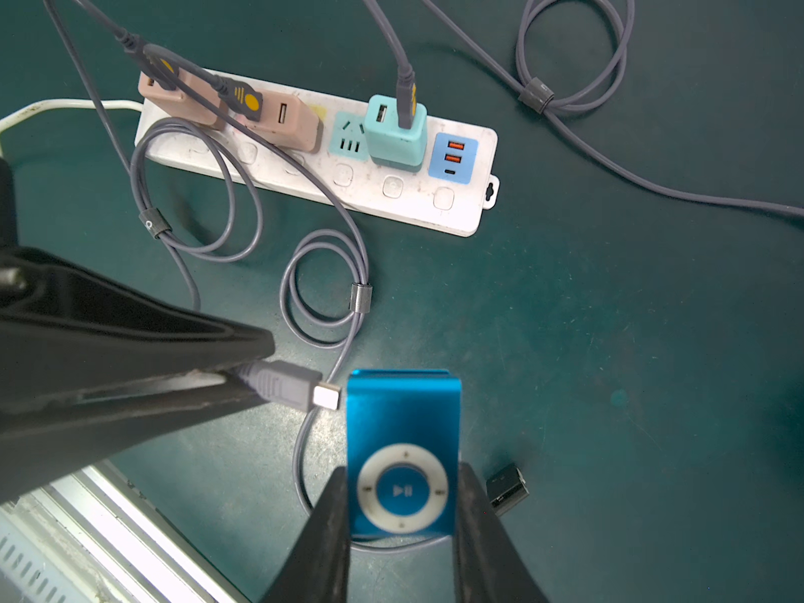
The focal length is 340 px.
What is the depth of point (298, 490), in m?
0.299
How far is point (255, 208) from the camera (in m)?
0.314
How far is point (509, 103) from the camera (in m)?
0.298
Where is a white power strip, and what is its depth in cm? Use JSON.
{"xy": [420, 199], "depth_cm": 27.2}
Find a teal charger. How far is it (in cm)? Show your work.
Position in the image: (396, 147)
Edge pixels: (363, 126), (426, 139)
Size in the image = √((426 - 363)² + (139 - 126)²) = 64 px
Actual size ≈ 4.3 cm
Depth = focal length · actual size / size in the image = 340 · 4.3 / 64 = 22.8 cm
